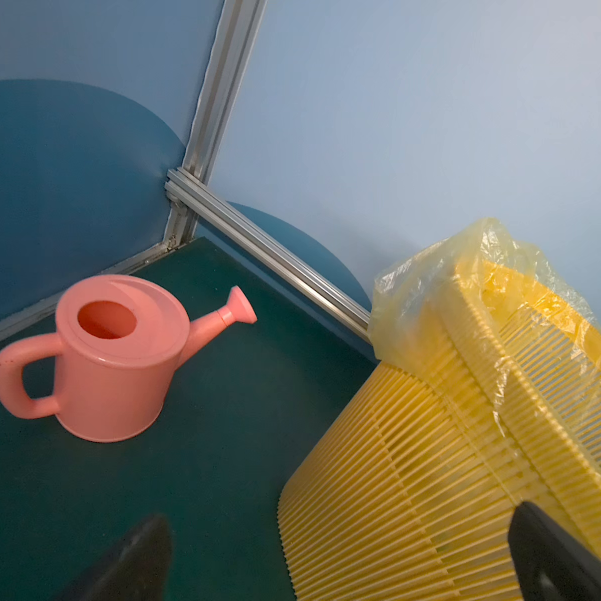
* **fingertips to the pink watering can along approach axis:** 17.6 centimeters
